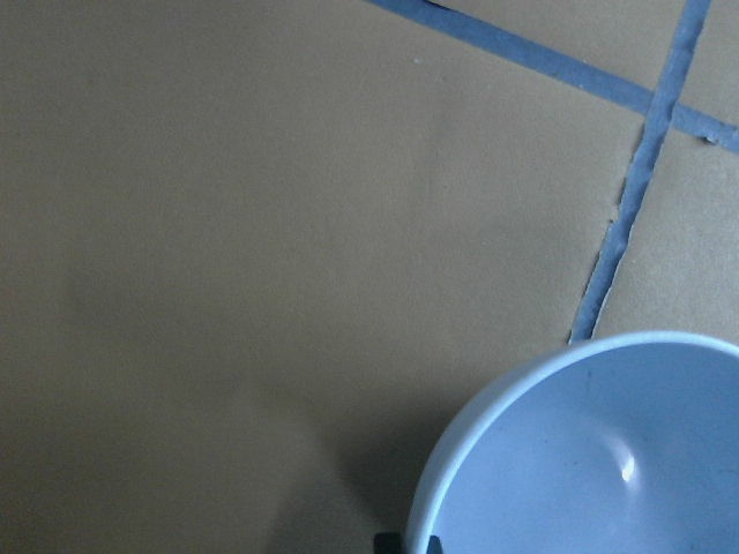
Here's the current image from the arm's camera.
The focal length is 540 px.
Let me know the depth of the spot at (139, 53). 0.188 m
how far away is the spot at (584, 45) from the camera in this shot 0.200 m
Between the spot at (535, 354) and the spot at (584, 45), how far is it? 0.118 m
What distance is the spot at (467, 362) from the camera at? 0.202 m
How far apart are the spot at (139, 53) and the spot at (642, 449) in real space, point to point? 0.225 m
